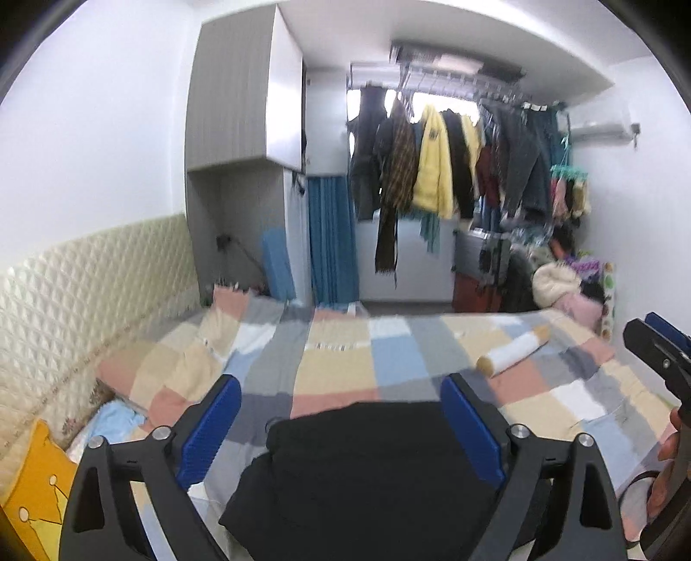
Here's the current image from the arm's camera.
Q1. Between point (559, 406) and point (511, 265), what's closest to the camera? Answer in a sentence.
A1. Comparing point (559, 406) and point (511, 265), the smaller distance from the camera belongs to point (559, 406).

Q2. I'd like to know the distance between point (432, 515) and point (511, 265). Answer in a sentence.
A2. The real-world distance between point (432, 515) and point (511, 265) is approximately 2126 mm.

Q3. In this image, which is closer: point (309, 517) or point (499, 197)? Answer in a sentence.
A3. Of point (499, 197) and point (309, 517), the one nearer the lens is point (309, 517).

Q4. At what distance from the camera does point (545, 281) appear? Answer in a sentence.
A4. From the look of it, point (545, 281) is 1626 mm from the camera.

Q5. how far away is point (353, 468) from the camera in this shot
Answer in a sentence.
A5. The depth of point (353, 468) is 348 mm.

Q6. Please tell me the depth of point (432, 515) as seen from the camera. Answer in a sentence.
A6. The distance between the lens and point (432, 515) is 271 mm.

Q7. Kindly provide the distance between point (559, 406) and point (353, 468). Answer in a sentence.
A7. The actual distance between point (559, 406) and point (353, 468) is close to 643 mm.

